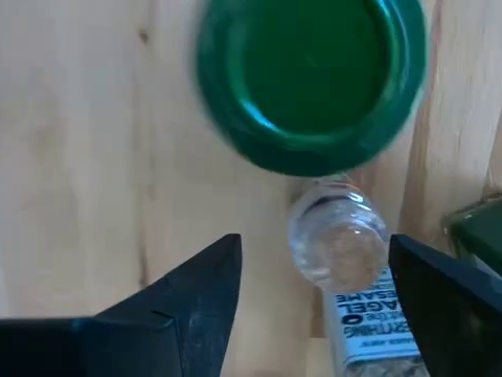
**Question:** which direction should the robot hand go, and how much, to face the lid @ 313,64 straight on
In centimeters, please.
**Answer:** left by 0.5 centimetres and up by 5.5 centimetres

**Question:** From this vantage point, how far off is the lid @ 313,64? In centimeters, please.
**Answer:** roughly 6.2 centimetres

